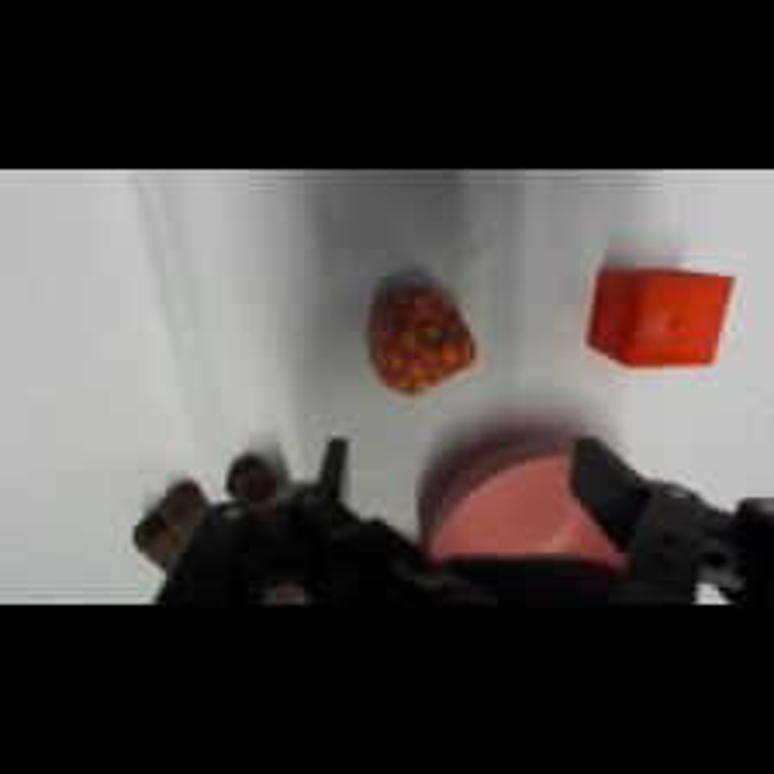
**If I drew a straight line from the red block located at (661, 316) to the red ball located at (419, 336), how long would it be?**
15.1 centimeters.

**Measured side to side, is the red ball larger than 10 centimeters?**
No.

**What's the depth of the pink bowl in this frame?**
35.7 centimeters.

